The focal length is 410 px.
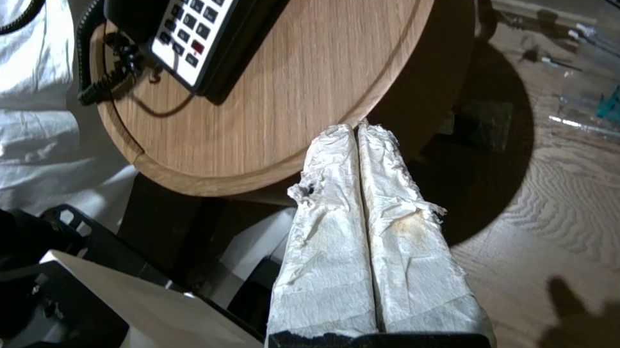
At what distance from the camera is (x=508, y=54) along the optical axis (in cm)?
80.7

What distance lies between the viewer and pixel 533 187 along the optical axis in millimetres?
771

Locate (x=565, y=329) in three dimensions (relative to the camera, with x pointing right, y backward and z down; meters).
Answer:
(0.460, -0.732, 0.280)

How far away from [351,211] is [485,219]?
2.639 ft

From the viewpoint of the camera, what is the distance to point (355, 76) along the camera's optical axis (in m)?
0.318

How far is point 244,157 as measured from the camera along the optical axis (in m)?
0.362

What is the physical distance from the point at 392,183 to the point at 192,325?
329 mm

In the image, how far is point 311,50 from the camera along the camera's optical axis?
34.1 cm

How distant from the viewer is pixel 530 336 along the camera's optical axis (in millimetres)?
761

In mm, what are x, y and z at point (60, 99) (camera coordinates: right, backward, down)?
(-379, -627, -114)

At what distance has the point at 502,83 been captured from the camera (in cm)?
81.0

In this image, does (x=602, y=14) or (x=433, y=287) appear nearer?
(x=433, y=287)

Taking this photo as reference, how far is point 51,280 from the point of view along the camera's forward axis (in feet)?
0.944

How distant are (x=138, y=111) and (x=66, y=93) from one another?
0.891 feet

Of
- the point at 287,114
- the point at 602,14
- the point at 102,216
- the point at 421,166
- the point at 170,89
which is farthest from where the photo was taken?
the point at 421,166

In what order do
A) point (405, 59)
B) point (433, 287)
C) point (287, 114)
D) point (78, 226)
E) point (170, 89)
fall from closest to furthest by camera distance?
point (433, 287) < point (405, 59) < point (287, 114) < point (170, 89) < point (78, 226)

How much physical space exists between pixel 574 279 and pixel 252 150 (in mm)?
675

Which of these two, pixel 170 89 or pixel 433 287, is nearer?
pixel 433 287

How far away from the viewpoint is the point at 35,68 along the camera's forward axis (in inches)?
22.49

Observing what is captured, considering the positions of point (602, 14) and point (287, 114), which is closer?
point (287, 114)

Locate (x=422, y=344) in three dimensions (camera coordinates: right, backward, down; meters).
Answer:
(0.018, -0.065, 0.027)

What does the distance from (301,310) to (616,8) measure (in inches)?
25.61

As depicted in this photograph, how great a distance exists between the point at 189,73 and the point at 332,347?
1.096 feet
